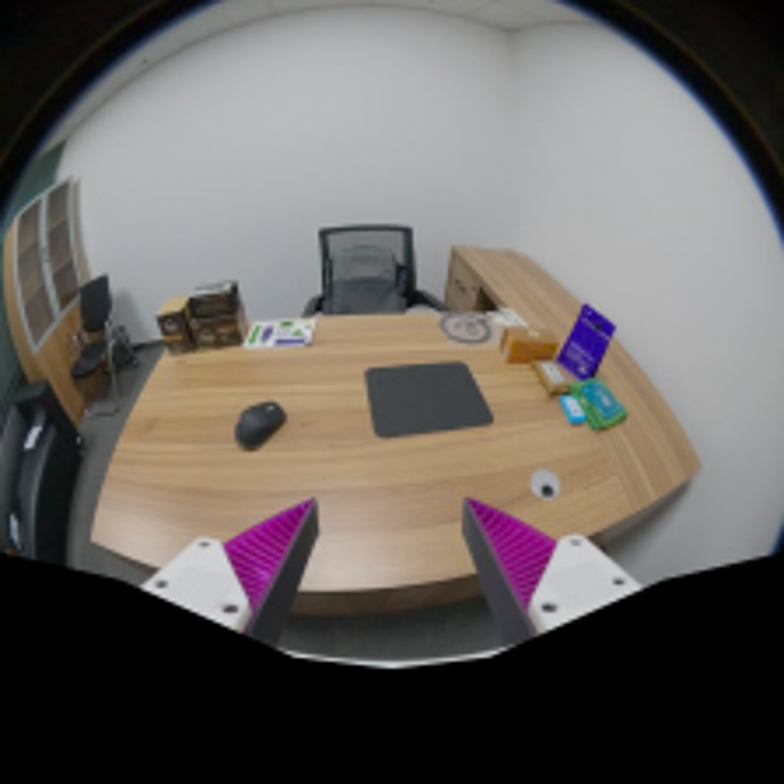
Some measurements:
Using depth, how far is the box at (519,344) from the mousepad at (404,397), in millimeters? 339 millimeters.
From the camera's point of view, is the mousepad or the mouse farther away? The mousepad.
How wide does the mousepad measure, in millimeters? 248 millimeters.
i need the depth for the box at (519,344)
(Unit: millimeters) 740 millimeters.
